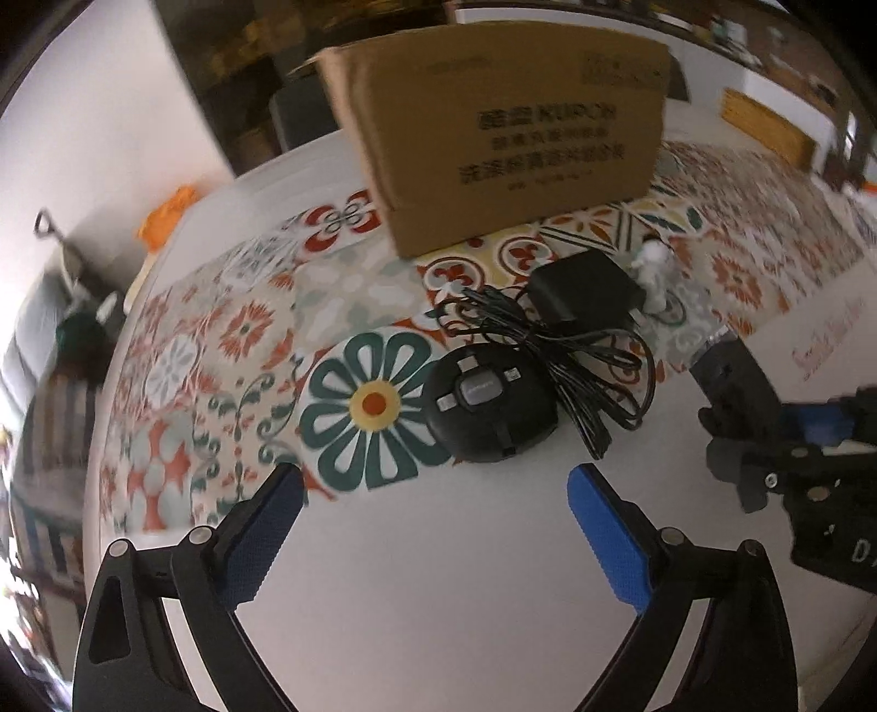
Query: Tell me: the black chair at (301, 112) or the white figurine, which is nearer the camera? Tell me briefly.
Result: It looks like the white figurine is nearer.
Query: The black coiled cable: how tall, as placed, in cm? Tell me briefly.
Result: It stands 2.7 centimetres high.
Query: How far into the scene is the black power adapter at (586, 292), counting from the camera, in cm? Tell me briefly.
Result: It's about 15.1 centimetres away.
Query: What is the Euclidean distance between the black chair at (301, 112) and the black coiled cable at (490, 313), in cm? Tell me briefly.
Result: Estimated: 85.5 centimetres.
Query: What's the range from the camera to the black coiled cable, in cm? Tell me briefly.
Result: Close to 16.0 centimetres.
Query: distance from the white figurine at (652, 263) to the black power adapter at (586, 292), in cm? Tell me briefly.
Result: Approximately 5.9 centimetres.
